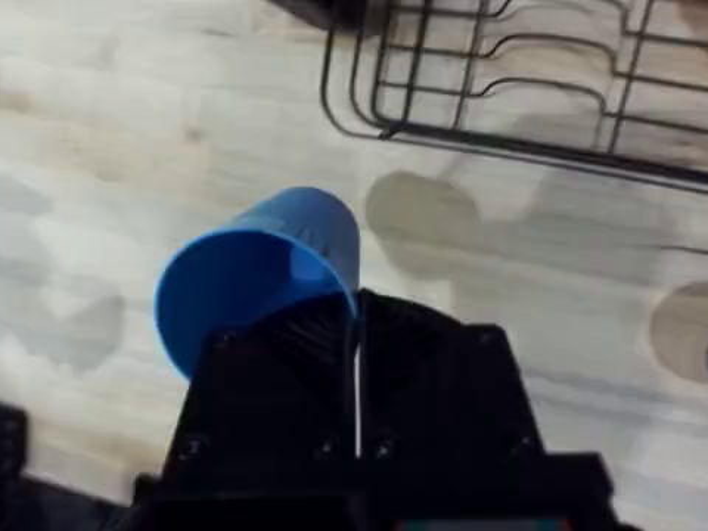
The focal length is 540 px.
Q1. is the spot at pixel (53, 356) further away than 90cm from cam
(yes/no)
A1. No.

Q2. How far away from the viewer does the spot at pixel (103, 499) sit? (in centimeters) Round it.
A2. 55cm.

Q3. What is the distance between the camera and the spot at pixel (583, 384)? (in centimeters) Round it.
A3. 43cm.

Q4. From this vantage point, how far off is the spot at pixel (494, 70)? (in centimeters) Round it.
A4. 40cm.

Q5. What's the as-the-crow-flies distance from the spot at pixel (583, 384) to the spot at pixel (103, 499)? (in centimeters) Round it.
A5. 48cm.

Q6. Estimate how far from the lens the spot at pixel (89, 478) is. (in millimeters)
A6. 541mm.

